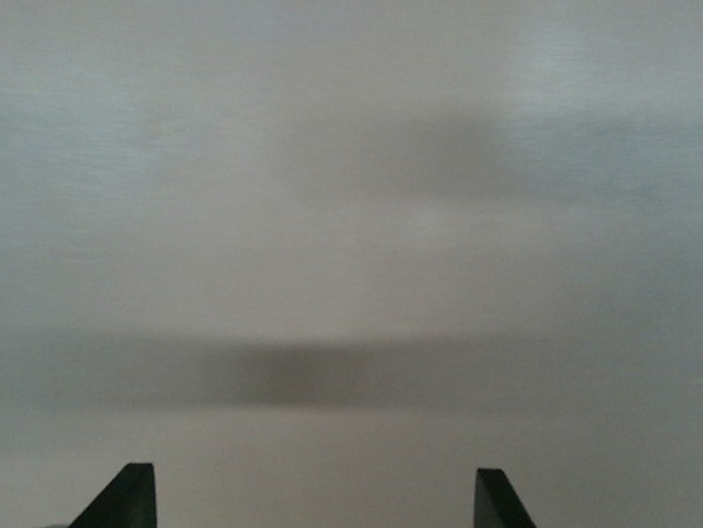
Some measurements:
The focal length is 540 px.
<question>Which lies at a shorter distance from the camera: the surface at [268, 32] or the surface at [420, 454]?
(A) the surface at [268, 32] (B) the surface at [420, 454]</question>
<answer>(A) the surface at [268, 32]</answer>
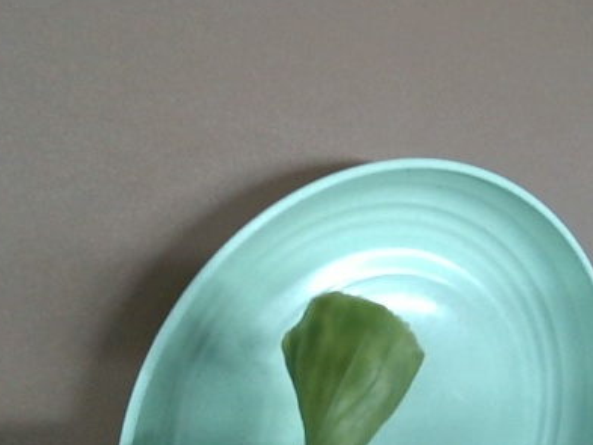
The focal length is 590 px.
<question>Which lies at a shorter distance from the camera: the surface at [27, 30] or the surface at [340, 435]?
(A) the surface at [340, 435] (B) the surface at [27, 30]</question>
<answer>(A) the surface at [340, 435]</answer>
